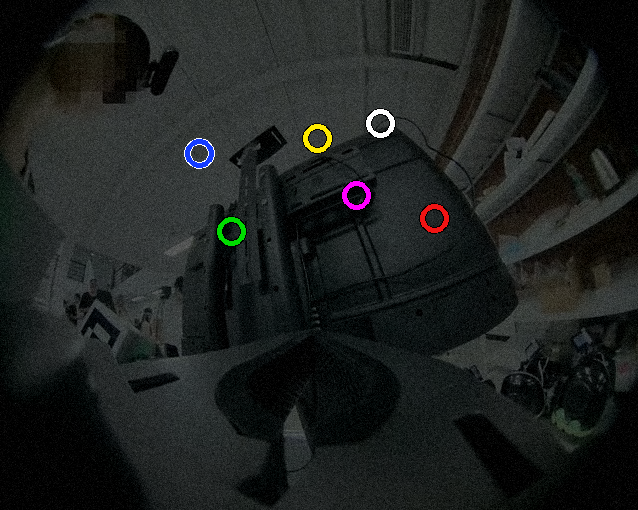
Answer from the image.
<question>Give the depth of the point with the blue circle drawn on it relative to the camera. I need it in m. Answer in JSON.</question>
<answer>{"answer_m": 1.23}</answer>
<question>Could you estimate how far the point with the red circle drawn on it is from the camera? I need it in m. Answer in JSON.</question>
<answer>{"answer_m": 0.28}</answer>
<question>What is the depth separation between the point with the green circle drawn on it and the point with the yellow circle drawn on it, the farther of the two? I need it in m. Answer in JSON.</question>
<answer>{"answer_m": 1.07}</answer>
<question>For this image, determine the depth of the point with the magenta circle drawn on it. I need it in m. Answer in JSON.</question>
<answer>{"answer_m": 0.30}</answer>
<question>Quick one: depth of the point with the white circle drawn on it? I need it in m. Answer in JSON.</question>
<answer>{"answer_m": 1.38}</answer>
